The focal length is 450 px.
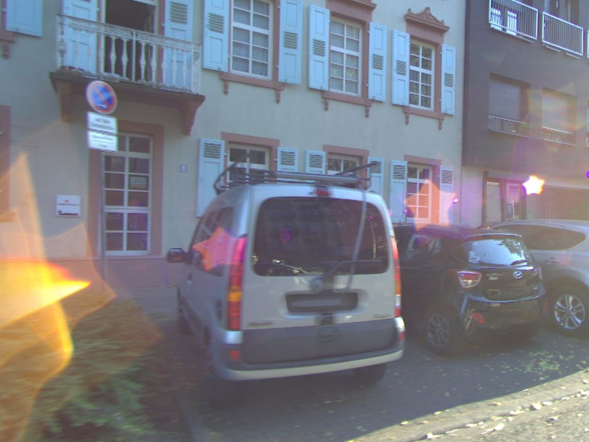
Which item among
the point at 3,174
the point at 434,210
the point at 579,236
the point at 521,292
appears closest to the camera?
the point at 521,292

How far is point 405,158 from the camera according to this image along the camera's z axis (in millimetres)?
11938

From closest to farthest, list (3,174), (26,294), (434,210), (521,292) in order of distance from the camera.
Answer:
(26,294)
(521,292)
(3,174)
(434,210)

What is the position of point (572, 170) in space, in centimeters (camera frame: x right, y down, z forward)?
(983, -171, 1473)

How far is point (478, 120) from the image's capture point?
12767 mm

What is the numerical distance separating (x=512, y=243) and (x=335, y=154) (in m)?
6.40

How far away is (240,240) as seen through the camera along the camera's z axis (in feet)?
10.7

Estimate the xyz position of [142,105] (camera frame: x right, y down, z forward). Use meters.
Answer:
(-3.00, -2.23, 9.33)

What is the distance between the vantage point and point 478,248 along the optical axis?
18.5ft

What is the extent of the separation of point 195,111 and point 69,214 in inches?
121

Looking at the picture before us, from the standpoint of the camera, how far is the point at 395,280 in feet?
12.6

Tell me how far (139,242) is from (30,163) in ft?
7.60

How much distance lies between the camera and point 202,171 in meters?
9.77

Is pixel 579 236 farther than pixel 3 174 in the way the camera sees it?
No

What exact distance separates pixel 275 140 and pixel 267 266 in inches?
290

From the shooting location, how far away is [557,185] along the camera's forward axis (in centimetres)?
1713

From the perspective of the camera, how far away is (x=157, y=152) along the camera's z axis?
946 cm

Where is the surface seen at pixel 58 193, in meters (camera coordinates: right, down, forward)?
(-4.30, -0.49, 8.82)

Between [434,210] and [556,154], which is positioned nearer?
[434,210]

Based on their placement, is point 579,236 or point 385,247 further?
point 579,236

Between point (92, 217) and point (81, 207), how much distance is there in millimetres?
253

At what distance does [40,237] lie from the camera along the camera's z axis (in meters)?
8.74

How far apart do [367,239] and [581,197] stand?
17.7m
